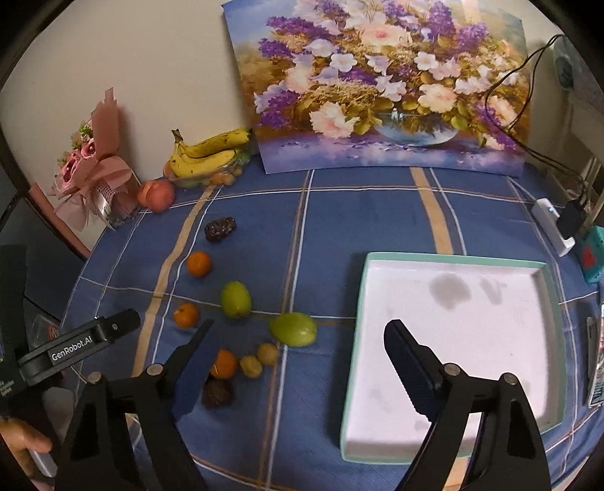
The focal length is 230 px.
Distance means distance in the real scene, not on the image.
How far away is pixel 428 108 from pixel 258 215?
1.187 ft

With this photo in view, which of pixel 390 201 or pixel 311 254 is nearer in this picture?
pixel 311 254

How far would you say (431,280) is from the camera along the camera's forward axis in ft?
0.827

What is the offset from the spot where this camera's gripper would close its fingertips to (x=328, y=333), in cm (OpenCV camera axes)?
(3.0, 4.6, 11.8)

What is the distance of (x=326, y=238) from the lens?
0.322 meters

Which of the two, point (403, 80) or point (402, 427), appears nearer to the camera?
point (402, 427)

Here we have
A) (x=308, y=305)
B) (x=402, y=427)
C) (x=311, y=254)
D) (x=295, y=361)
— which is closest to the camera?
(x=402, y=427)

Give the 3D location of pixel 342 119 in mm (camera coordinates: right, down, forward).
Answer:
(73, -246, 351)

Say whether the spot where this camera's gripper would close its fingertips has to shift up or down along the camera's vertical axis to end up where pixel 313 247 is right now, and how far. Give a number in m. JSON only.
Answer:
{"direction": "up", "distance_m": 0.052}

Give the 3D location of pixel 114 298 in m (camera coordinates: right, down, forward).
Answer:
(-0.372, 0.079, 0.345)

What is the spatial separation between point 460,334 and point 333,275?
0.570ft

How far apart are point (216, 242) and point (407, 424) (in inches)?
14.48

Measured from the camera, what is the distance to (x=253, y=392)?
0.222 meters

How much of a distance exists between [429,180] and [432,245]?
15.3 cm

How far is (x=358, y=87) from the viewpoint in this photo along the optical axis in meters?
0.303

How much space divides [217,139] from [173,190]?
0.529ft

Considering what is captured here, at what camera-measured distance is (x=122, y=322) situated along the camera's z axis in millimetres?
135

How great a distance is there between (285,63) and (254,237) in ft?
1.017

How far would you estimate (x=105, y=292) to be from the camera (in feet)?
1.185

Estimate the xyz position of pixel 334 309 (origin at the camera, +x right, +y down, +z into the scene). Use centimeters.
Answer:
(3.9, 5.8, 26.3)

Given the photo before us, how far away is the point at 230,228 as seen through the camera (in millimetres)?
359

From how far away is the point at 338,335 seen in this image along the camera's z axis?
244 mm

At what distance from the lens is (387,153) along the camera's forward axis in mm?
376

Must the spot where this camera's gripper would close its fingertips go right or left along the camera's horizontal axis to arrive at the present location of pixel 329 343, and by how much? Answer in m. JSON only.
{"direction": "right", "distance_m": 0.030}

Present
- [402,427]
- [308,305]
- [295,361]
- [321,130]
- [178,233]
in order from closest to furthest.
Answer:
[402,427], [295,361], [308,305], [321,130], [178,233]

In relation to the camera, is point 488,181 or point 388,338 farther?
point 488,181

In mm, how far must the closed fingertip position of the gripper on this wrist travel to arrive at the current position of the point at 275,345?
134
